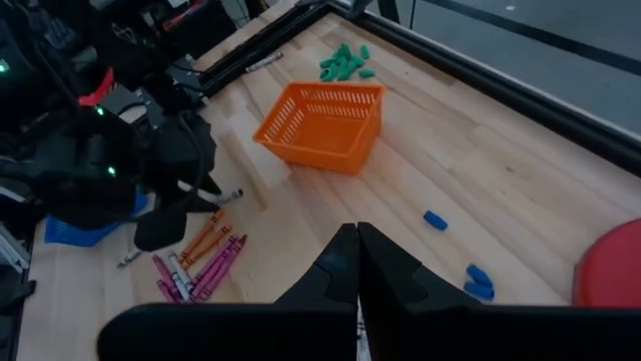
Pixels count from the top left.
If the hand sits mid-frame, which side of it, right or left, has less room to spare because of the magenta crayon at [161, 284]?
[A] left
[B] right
[A]
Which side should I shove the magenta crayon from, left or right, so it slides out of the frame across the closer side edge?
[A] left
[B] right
[B]
